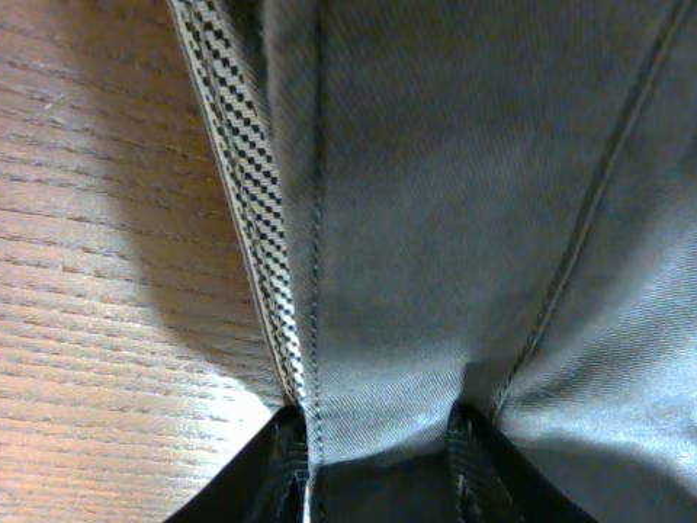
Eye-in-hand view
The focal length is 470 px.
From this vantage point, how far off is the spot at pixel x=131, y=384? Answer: 91 mm
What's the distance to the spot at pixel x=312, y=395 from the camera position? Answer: 92 mm
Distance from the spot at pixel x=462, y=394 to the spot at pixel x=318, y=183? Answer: 54 mm
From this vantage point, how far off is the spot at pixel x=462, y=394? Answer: 96 mm
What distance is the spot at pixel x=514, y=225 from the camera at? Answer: 79 mm
